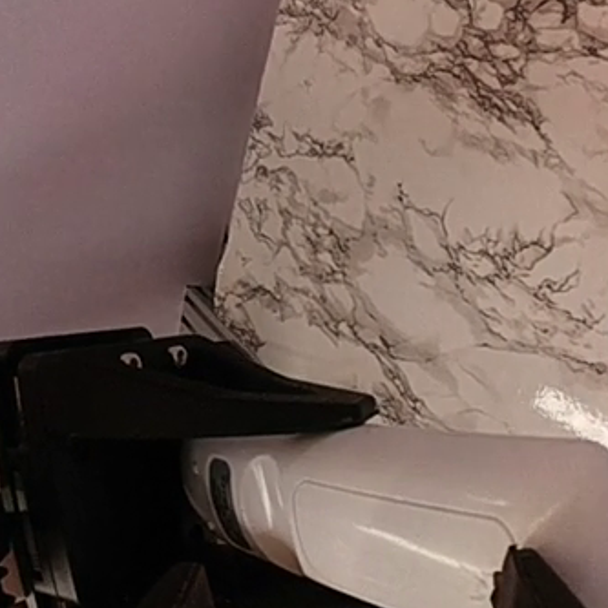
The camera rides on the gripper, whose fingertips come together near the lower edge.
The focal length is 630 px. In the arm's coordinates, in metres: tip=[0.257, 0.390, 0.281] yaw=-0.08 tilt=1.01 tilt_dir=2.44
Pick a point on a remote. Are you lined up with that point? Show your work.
Remote: at (409, 513)
Spot straight below the gripper: (442, 552)
Error right in the image ≈ -0.009 m
Error up in the image ≈ 0.006 m
Image right, in the arm's axes = (cos(yaw), sin(yaw)) = (cos(-0.08), sin(-0.08)) = (0.997, -0.080)
Image up, in the arm's axes = (-sin(yaw), cos(yaw)) = (0.080, 0.997)
Move = error right * image right + error up * image up = -0.009 * (0.997, -0.080) + 0.006 * (0.080, 0.997) = (-0.008, 0.007) m
New position = tip + move = (0.257, 0.390) + (-0.008, 0.007) = (0.249, 0.397) m
Distance to move = sqrt((-0.008)^2 + 0.007^2) = 0.011 m
Lined up (within 0.02 m)? 0.011 < 0.02, so yes
